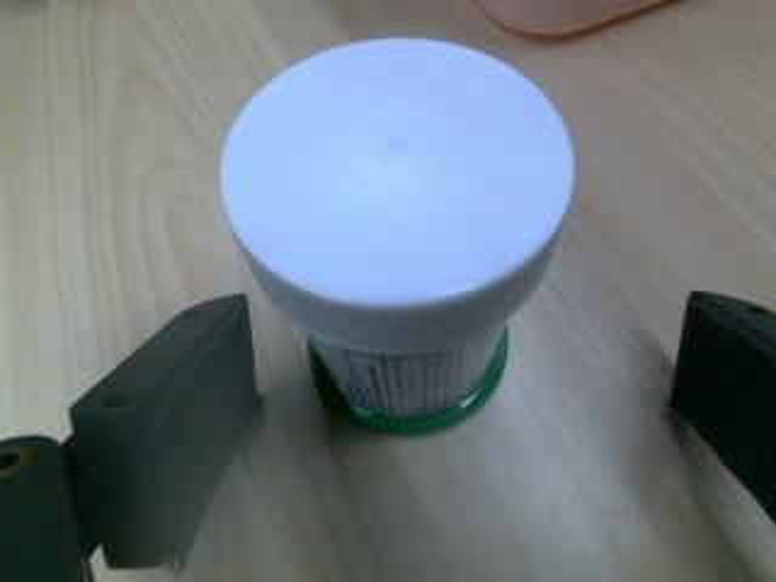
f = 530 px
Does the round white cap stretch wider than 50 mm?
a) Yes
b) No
b
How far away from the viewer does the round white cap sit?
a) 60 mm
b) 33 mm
a
